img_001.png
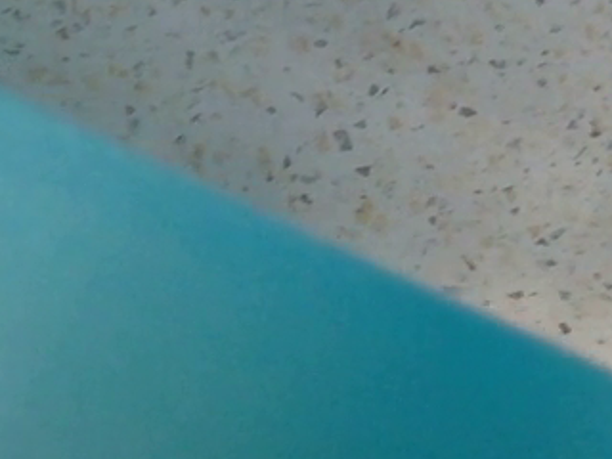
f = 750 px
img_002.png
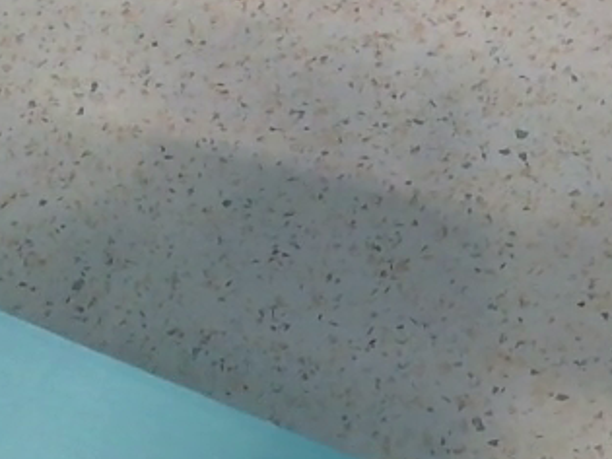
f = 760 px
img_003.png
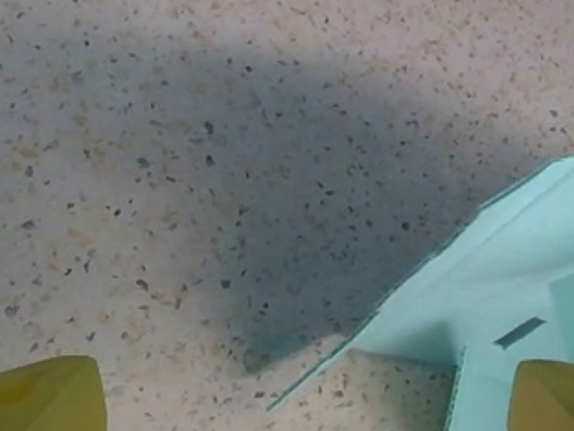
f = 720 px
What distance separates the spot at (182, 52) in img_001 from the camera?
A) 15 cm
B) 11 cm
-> A
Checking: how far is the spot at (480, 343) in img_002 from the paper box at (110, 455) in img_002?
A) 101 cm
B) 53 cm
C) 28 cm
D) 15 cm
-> D
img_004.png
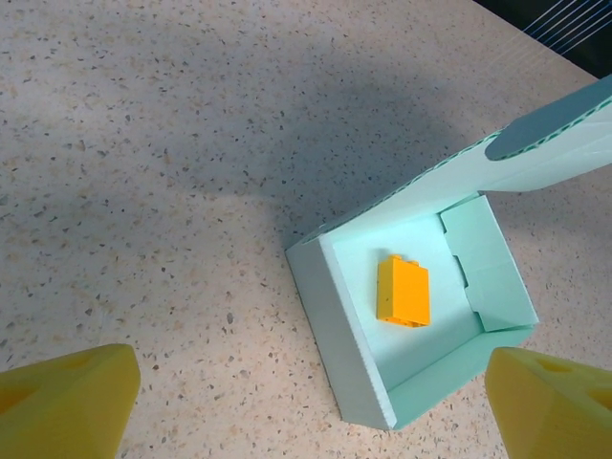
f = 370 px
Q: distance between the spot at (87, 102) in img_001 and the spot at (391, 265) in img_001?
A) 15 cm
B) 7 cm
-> B
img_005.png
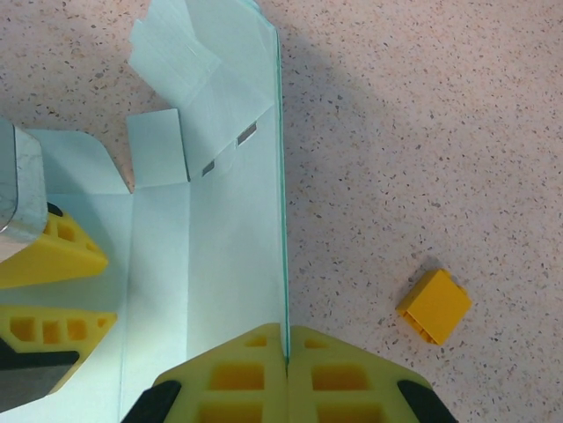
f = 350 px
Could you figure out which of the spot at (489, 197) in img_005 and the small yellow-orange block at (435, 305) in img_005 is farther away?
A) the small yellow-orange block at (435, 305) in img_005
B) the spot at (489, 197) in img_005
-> B
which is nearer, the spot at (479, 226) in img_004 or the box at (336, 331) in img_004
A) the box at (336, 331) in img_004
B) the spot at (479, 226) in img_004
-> A
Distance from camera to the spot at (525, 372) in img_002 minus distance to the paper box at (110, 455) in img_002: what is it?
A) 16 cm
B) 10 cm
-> B
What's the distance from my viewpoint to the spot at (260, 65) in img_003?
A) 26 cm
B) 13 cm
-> A
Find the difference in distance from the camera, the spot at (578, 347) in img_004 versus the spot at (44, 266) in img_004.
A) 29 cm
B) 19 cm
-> B
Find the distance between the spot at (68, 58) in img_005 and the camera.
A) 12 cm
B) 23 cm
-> B
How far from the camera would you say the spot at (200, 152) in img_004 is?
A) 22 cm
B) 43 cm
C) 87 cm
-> A
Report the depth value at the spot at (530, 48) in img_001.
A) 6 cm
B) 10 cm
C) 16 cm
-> C
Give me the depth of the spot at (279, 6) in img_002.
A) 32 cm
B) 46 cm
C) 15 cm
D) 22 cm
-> A
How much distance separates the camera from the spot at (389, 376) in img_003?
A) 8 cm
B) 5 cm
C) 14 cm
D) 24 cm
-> D
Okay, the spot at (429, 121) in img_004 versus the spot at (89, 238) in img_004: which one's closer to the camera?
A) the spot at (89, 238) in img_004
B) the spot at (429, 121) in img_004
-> A
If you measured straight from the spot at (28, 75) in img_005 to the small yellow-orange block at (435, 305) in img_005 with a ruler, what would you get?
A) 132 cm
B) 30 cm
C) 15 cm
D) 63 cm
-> B
